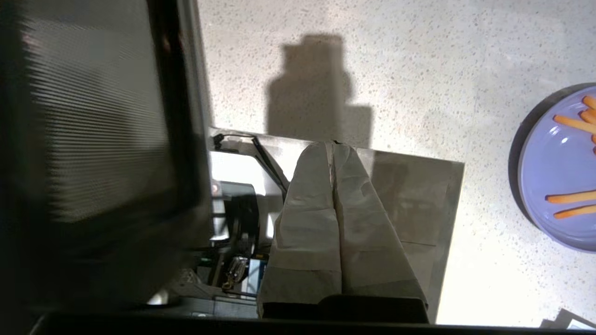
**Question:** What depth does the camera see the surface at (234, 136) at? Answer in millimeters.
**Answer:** 369 millimeters

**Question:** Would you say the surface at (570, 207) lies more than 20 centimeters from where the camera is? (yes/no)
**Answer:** yes

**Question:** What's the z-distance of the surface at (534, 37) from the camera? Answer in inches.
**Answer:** 13.3 inches

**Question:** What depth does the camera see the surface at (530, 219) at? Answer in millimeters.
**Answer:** 368 millimeters

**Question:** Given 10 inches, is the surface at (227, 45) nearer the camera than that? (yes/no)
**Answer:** no

